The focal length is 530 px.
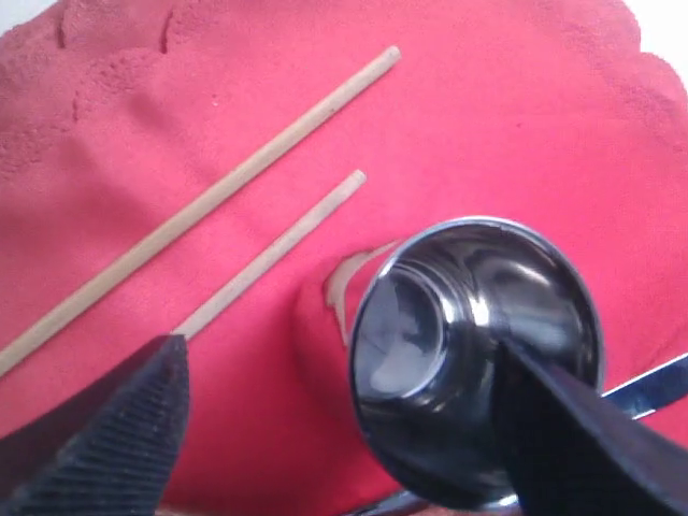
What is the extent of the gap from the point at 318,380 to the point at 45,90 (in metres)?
0.13

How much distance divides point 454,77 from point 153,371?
17.0cm

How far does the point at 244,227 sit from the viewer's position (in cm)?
19.0

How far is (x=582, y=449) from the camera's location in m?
0.08

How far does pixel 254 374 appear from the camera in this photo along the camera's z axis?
0.19 meters

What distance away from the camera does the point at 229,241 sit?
7.39 inches

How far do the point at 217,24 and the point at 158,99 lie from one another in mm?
34

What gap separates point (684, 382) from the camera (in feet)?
0.76

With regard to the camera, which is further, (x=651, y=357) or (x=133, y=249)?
(x=651, y=357)

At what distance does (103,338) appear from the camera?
0.572 feet

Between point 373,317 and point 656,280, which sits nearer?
point 373,317

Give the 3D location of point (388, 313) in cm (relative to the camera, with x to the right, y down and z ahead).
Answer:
(1.6, 2.7, 18.2)

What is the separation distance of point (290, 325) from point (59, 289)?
76 millimetres

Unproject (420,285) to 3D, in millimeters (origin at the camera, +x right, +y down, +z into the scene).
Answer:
(27, 18, 181)

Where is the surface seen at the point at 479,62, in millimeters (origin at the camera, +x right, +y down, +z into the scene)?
(57, -71, 221)

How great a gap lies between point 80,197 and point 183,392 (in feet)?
0.30

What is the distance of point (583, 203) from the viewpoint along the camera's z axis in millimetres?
230

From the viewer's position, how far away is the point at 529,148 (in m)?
0.23

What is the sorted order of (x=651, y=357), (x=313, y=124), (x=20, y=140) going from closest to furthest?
(x=20, y=140) < (x=313, y=124) < (x=651, y=357)

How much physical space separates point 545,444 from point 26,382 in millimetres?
154

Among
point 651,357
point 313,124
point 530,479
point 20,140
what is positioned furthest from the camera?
point 651,357

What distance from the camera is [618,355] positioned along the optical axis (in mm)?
226

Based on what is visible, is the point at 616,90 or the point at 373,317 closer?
the point at 373,317
